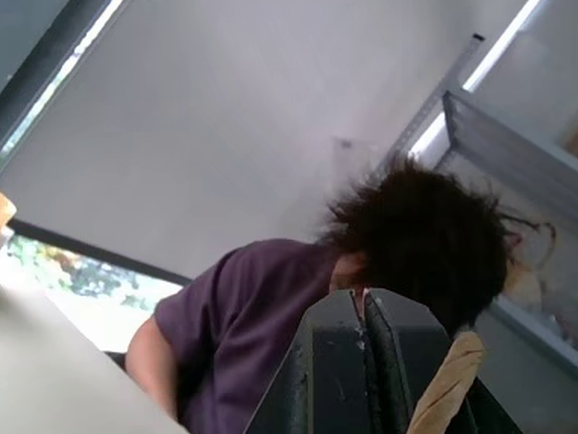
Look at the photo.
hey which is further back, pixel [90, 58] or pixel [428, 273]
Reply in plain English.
Out of pixel [90, 58] and pixel [428, 273], the one further from the camera is pixel [90, 58].
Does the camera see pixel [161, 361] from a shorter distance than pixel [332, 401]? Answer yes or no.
No.
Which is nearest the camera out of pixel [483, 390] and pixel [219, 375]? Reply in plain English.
Looking at pixel [483, 390] and pixel [219, 375], what sits nearer the lens is pixel [483, 390].
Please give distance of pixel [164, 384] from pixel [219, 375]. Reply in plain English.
A straight line from pixel [164, 384] to pixel [219, 375] would be 9.1 cm long.
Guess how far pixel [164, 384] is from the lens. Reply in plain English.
Pixel [164, 384] sits 89.2 cm from the camera.
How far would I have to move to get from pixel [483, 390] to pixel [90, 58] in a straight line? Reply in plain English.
The actual distance between pixel [483, 390] and pixel [90, 58] is close to 99.0 cm.
